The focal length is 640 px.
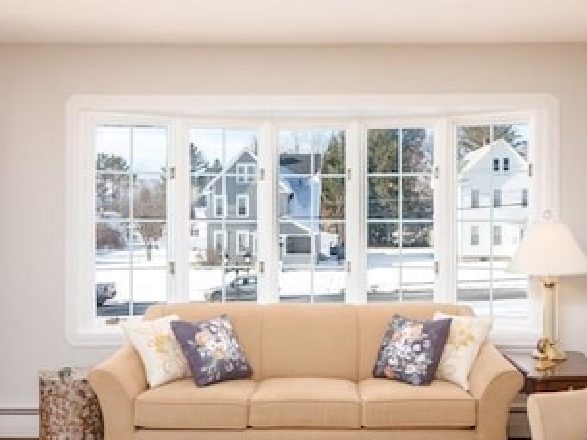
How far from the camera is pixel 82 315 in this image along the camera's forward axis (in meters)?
4.26

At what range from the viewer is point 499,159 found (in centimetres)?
424

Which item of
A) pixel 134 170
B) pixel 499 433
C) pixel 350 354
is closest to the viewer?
pixel 499 433

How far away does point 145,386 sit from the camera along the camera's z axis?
341cm

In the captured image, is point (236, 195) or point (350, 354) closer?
point (350, 354)

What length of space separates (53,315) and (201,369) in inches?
52.7

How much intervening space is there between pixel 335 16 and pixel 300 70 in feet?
2.24

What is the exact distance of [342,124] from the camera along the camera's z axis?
436 centimetres

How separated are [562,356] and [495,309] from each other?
0.66 m

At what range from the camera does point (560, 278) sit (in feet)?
13.4

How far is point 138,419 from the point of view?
126 inches

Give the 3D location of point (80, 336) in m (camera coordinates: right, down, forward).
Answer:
(-1.39, 0.76, 4.20)

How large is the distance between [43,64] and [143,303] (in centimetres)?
171

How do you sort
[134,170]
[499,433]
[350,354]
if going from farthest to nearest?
[134,170]
[350,354]
[499,433]

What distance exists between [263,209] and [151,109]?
99 cm

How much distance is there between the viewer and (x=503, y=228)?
13.9 ft

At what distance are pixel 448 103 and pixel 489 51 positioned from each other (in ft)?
1.40

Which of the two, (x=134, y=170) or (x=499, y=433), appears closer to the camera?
(x=499, y=433)

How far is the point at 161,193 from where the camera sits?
4408 millimetres

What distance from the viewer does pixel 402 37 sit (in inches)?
155

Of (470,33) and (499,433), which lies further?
(470,33)

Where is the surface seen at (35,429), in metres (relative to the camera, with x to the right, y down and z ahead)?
(-1.65, 1.35, 4.15)

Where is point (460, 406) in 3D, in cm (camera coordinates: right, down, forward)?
(84, 93, 315)
